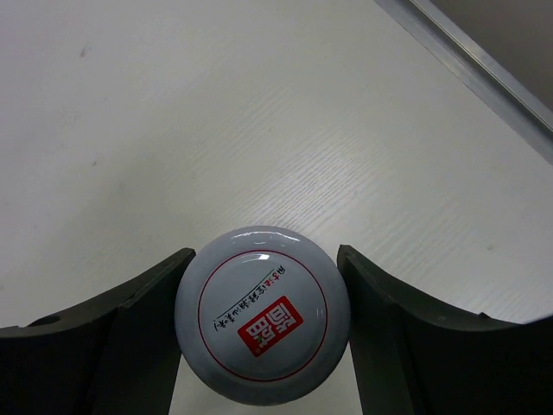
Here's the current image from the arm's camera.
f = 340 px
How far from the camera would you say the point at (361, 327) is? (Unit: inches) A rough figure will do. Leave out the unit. 4
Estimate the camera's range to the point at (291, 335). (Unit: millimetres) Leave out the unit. 104
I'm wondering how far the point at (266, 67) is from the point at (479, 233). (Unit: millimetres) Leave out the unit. 181
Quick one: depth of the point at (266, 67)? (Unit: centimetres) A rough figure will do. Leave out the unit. 24
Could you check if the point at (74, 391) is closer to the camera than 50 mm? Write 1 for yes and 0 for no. 0
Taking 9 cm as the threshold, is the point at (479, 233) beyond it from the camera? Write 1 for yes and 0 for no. 1
